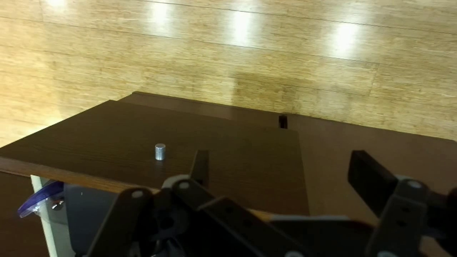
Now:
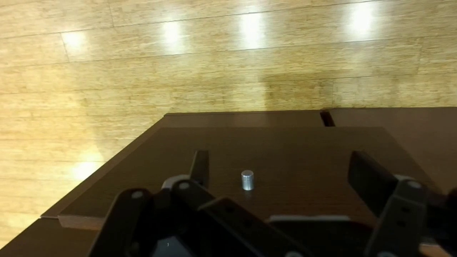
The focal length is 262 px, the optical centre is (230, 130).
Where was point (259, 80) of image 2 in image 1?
[229, 75]
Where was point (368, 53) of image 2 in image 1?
[330, 69]
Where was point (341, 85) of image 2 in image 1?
[303, 94]
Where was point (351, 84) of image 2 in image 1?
[311, 94]
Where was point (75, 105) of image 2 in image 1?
[43, 66]
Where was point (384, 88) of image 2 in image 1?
[339, 103]
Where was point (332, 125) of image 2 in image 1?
[288, 129]
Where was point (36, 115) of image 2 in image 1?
[0, 70]
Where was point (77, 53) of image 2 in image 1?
[52, 14]
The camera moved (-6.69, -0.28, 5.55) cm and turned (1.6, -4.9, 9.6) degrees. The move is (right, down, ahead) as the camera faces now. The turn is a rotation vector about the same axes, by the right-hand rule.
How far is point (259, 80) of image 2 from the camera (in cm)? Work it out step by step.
Same point in image 1: (229, 75)
Lens distortion: small
With the camera's turn undone = (229, 75) rotated by (-1.6, 4.9, -9.6) degrees = (243, 82)
Shift in x = 243 − 259 = -16 px
Pixels from centre = 243 − 230 = 13 px
Depth = (focal length × move right − pixels from centre × move ahead) ÷ shift = (262 × (-6.69) − 13 × 5.55) ÷ (-16) = (-1752.78 − 72.15) ÷ (-16) = -1824.93 ÷ (-16) = 114.1 cm
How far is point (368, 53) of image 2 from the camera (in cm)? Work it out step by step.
Same point in image 1: (330, 69)
Lens distortion: small
With the camera's turn undone = (330, 69) rotated by (-1.6, 4.9, -9.6) degrees = (344, 56)
Shift in x = 344 − 368 = -24 px
Pixels from centre = 344 − 230 = 114 px
Depth = (focal length × move right − pixels from centre × move ahead) ÷ shift = (262 × (-6.69) − 114 × 5.55) ÷ (-24) = (-1752.78 − 632.7) ÷ (-24) = -2385.48 ÷ (-24) = 99.4 cm
